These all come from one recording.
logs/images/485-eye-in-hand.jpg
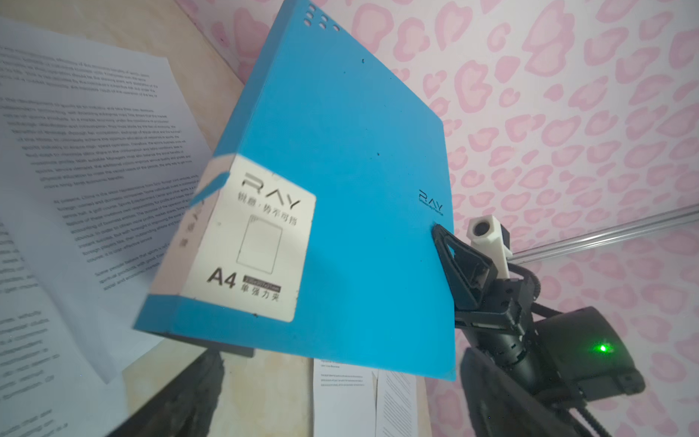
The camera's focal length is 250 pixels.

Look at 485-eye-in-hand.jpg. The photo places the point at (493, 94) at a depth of 523 mm.
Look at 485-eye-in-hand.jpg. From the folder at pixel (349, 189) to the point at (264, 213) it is 76 mm.
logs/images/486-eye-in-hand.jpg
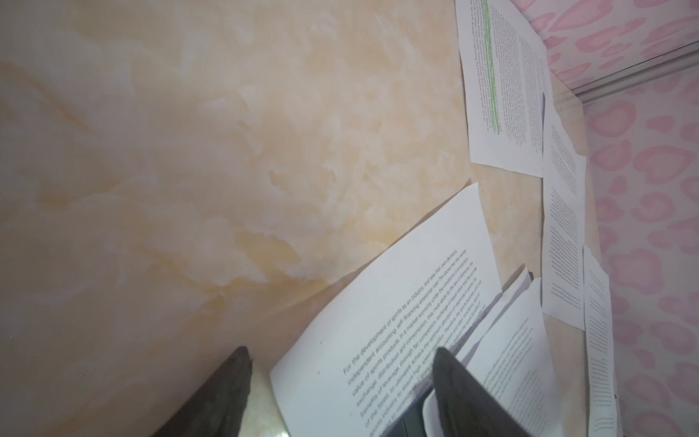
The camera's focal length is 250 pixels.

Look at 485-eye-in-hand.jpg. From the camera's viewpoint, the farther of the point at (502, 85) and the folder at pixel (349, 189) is the point at (502, 85).
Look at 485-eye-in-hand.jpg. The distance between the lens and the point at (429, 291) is 235 mm.
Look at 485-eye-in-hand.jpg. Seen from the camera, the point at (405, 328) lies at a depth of 201 mm.
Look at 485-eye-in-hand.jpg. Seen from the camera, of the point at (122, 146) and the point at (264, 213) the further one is the point at (122, 146).
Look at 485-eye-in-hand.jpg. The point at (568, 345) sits 253 mm from the camera.
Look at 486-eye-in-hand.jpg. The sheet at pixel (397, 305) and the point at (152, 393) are 118 mm apart.
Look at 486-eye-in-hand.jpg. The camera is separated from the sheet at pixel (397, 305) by 152 mm.
